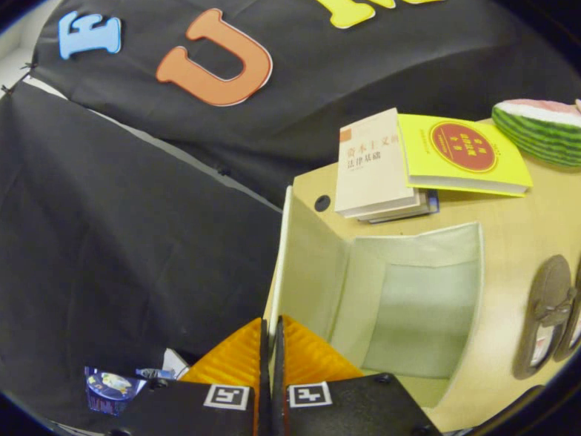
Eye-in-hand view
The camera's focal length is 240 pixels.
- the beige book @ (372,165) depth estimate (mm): 461
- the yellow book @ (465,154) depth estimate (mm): 324
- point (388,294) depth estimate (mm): 398
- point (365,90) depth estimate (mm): 511
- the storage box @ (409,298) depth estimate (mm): 372
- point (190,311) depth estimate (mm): 857
